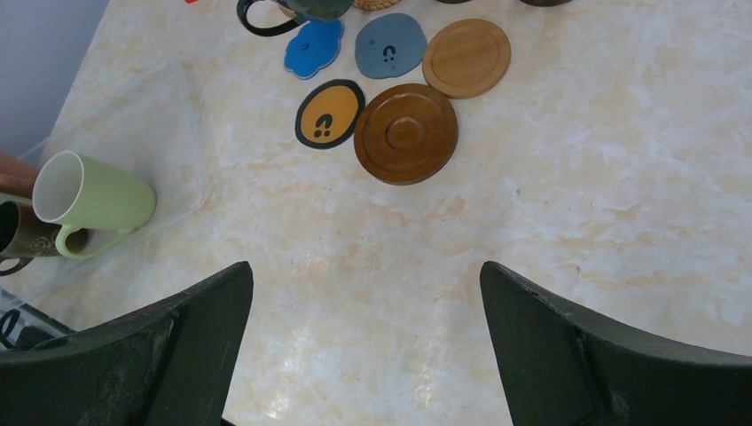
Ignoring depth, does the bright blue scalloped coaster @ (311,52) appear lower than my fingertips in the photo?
No.

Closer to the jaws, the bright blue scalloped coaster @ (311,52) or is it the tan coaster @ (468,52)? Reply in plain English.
Of the bright blue scalloped coaster @ (311,52) and the tan coaster @ (468,52), the one closer to the gripper's fingertips is the tan coaster.

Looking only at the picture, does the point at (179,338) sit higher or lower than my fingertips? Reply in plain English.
The point at (179,338) is lower in the picture.

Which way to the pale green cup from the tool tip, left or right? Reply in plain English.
Horizontally, the pale green cup is offset from the gripper to the left.

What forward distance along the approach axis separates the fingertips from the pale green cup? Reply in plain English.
The forward offset of the pale green cup from the gripper's fingertips along the approach axis is 20.3 centimeters.

